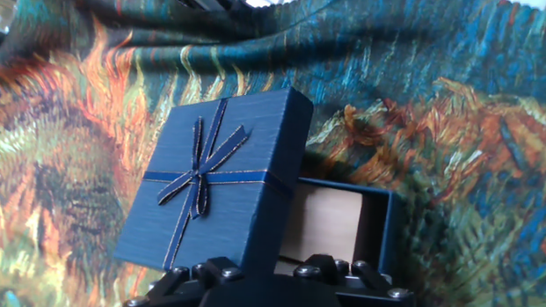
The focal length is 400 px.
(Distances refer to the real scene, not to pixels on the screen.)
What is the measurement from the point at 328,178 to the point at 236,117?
0.336 ft

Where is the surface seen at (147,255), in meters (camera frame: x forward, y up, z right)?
(0.317, -0.081, -0.099)

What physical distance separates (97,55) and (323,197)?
35.1 cm

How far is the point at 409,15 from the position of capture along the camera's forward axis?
33.4cm

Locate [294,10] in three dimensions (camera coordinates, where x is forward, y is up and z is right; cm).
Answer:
(38.6, 13.8, 2.1)

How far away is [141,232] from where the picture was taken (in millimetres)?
333

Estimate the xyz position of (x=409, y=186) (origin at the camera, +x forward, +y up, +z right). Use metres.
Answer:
(0.333, -0.027, 0.114)

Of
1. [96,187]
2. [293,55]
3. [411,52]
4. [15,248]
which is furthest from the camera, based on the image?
[15,248]

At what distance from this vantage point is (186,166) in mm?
332

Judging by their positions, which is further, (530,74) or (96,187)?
(96,187)

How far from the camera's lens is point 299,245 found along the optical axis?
301mm

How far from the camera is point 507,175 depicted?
1.018 ft

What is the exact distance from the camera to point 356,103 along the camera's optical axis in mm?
357

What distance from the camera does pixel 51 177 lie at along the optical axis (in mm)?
496

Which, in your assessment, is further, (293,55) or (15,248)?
(15,248)

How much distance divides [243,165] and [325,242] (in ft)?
0.274

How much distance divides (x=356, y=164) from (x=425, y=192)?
0.062m

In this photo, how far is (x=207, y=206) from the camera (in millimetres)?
297

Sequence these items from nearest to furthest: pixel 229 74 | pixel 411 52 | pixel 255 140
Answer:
pixel 255 140 < pixel 411 52 < pixel 229 74

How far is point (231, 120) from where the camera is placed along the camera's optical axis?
0.323 metres

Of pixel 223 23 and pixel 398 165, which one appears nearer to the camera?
pixel 398 165

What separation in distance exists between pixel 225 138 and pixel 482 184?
207mm

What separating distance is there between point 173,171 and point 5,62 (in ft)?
1.030
